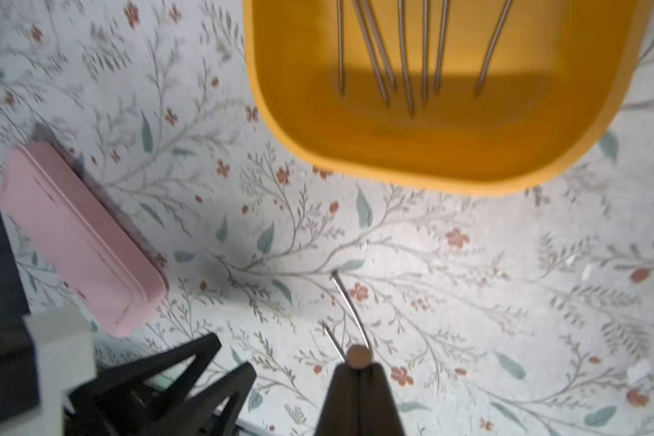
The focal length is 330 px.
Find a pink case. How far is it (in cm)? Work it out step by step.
Position in the image: (45, 197)
Endpoints: (9, 157), (147, 319)
Size in pixels = sqrt((147 - 9)^2 + (319 - 157)^2) = 213 px
Physical size: about 20.0 cm
Depth = focal length * physical size / size in pixels = 330 * 20.0 / 213 = 31.0 cm
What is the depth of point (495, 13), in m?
0.18
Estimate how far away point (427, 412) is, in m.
0.27
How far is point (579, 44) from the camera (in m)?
0.16
